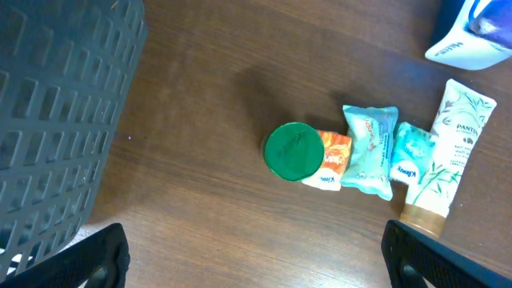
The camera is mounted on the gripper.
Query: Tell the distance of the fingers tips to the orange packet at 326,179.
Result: 26.4 centimetres
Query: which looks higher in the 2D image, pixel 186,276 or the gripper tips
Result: the gripper tips
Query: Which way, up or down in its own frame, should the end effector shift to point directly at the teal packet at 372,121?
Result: down
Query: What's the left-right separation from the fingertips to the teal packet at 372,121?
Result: 15.0 centimetres to the right
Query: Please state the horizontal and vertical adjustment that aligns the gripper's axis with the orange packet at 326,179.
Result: 9.1 centimetres to the right, then 12.0 centimetres down
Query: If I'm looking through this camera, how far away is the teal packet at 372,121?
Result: 33.7 centimetres
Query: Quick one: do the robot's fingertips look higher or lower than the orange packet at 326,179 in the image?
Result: lower
